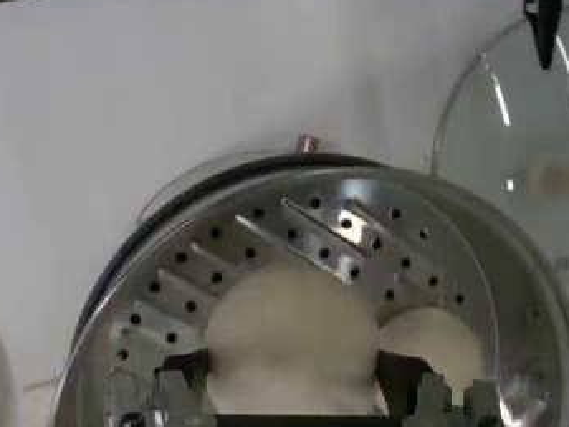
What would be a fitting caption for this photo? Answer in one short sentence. Two pale, rounded items sit on a perforated metal steamer tray in front of a robot gripper.
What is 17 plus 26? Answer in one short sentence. 17 plus 26 is 43.
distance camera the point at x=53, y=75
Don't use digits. forty-two centimetres
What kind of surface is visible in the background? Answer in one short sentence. The background is a plain white or light grey surface.
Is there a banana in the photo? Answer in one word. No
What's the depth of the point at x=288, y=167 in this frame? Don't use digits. twenty-eight centimetres
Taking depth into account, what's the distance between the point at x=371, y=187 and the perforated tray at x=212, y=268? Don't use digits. eleven centimetres
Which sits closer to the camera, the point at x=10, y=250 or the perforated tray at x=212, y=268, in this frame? the perforated tray at x=212, y=268
